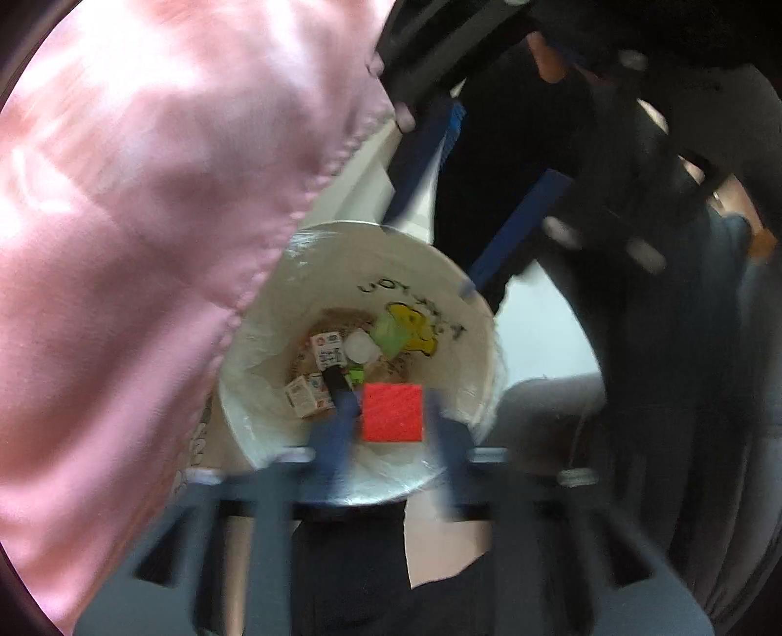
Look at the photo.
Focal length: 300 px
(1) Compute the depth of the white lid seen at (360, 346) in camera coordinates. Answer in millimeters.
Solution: 460 mm
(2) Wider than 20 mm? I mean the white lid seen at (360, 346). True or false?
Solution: True
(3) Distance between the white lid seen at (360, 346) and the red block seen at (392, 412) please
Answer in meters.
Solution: 0.378 m
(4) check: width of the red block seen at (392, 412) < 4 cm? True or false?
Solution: True
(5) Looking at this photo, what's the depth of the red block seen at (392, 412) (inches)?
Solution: 3.4 in
